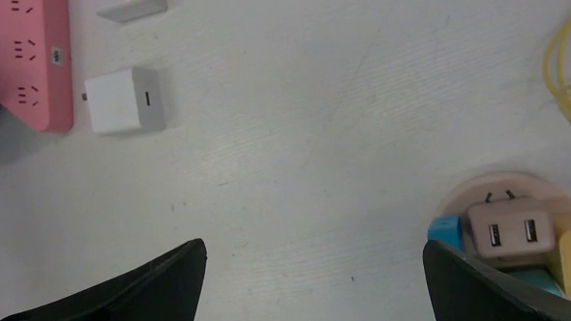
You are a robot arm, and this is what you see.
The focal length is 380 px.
Are my finger tips less than 30in off from the pink charger seen at x=35, y=38?
Yes.
Forward distance along the gripper's axis, fingertips to the white charger seen at x=126, y=104? Use inches.
7.6
Do we move right or left to line up with the white charger seen at x=126, y=104?
left
